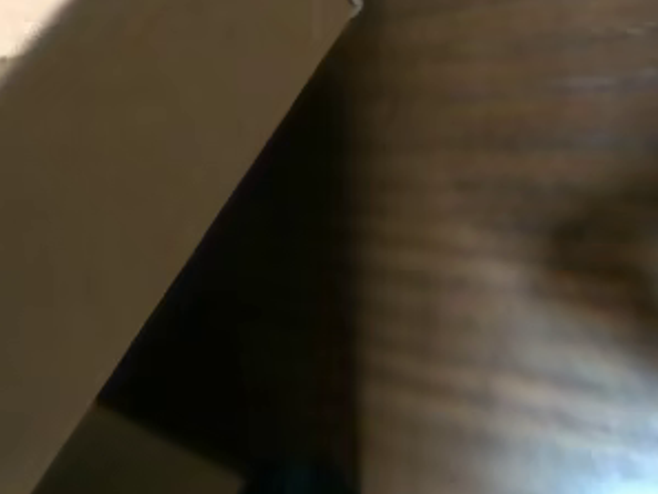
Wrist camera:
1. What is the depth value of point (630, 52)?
10.7 centimeters.
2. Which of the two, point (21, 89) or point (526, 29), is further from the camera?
Point (526, 29).
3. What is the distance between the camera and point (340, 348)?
15.1 centimeters.
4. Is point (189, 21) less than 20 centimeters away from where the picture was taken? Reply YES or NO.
YES.
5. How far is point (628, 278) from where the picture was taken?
11.0 centimeters.
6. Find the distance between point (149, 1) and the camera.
9.4 centimeters.
